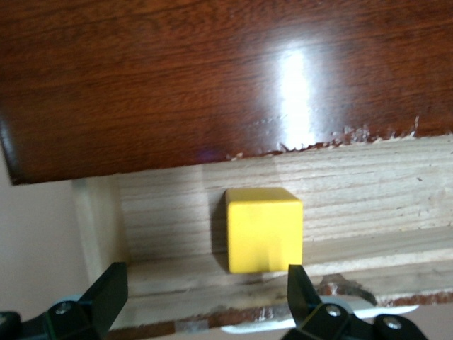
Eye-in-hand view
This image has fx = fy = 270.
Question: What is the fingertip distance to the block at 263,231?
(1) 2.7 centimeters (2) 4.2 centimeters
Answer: 2

